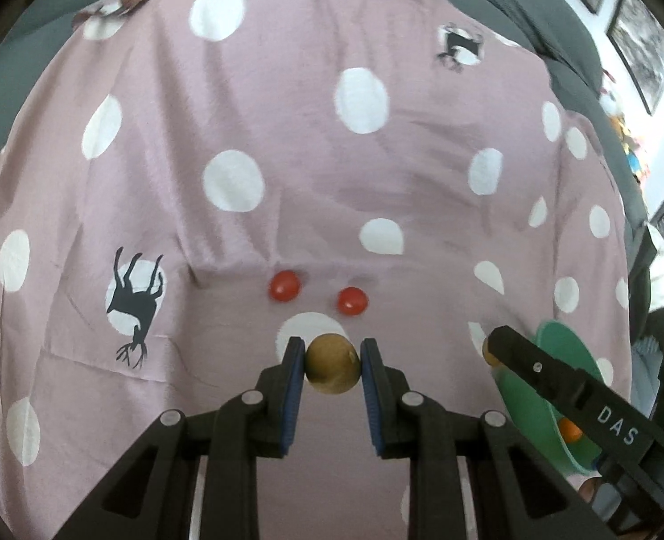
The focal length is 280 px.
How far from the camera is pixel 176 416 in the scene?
6.6 cm

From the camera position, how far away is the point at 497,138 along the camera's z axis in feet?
0.928

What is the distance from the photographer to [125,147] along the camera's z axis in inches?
7.49

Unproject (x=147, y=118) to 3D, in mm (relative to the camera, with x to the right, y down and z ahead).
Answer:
(-175, -145, 187)

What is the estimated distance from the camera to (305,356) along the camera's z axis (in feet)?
0.380

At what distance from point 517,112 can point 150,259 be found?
1.554 feet

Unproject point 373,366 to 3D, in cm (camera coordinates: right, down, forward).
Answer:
(1.5, 3.5, 9.5)

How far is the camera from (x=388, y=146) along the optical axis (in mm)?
278

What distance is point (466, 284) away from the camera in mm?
359

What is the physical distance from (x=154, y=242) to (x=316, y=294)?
171 mm

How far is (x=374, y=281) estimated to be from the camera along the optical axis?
0.970 ft

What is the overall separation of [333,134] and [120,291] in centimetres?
26.3

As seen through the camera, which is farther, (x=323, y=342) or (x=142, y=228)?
(x=142, y=228)

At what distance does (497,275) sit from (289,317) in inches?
13.92

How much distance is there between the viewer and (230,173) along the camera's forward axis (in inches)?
9.87

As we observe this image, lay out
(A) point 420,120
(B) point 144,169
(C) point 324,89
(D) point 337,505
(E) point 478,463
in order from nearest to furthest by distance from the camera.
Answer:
(E) point 478,463
(D) point 337,505
(B) point 144,169
(C) point 324,89
(A) point 420,120

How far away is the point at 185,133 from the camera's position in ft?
0.692

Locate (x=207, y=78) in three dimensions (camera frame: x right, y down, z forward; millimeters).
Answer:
(-125, -193, 204)

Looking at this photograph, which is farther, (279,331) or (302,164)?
(302,164)

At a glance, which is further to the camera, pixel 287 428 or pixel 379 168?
pixel 379 168

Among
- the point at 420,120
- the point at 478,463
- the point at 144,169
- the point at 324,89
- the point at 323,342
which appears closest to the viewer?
the point at 478,463

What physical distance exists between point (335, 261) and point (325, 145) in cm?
12.6

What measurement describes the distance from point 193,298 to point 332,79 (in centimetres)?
25.1
